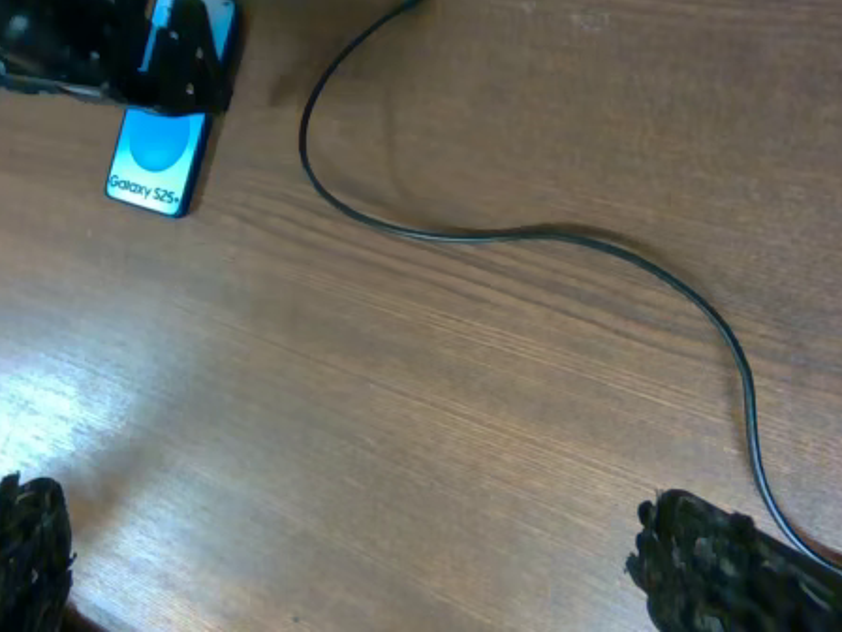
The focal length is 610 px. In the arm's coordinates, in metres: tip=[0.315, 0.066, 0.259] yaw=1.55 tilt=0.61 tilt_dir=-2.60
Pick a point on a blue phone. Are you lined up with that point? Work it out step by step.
Blue phone: at (164, 142)
Spot straight below the gripper: (531, 388)
Gap right in the picture ≈ -0.252 m
Gap up in the picture ≈ 0.167 m
Picture right, in the arm's axes = (cos(yaw), sin(yaw)) = (cos(1.55), sin(1.55)) = (0.021, 1.000)
Picture up, in the arm's axes = (-sin(yaw), cos(yaw)) = (-1.000, 0.021)
Move = gap right × picture right + gap up × picture up = -0.252 × (0.021, 1.000) + 0.167 × (-1.000, 0.021) = (-0.172, -0.248) m
Goal = tip + move = (0.315, 0.066) + (-0.172, -0.248) = (0.143, -0.182) m
Length of the move = √((-0.172)² + (-0.248)²) = 0.302 m
Lined up (within 0.02 m)? 0.302 ≥ 0.02, so no
